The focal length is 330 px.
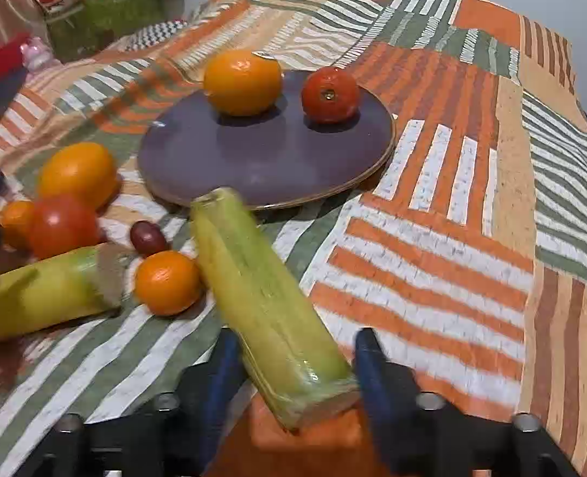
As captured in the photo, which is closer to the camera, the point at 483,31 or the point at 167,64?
the point at 167,64

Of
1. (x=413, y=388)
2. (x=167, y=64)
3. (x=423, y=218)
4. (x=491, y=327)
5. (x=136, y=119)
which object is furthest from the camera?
(x=167, y=64)

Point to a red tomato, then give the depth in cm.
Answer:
[331, 95], 22.8 cm

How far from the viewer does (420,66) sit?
333mm

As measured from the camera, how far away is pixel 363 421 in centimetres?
11.7

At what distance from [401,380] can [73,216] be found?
0.180 metres

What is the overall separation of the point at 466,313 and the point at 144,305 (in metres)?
0.164

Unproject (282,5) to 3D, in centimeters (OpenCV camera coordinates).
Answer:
(-1.6, -34.8, 41.1)

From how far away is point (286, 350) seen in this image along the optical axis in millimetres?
109

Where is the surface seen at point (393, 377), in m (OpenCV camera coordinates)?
(0.029, 0.040, 0.089)

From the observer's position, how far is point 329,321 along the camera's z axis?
0.145 m

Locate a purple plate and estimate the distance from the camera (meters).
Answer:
(271, 159), 0.230 meters

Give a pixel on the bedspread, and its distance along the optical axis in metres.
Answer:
[466,224], 0.183 metres

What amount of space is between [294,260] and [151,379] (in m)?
0.089

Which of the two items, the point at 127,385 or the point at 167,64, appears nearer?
the point at 127,385

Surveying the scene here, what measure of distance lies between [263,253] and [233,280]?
17 mm

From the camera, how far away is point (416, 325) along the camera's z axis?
14.6cm

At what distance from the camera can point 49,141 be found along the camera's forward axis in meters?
0.263

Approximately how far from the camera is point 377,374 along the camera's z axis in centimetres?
9.1

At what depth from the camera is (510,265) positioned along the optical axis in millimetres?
165
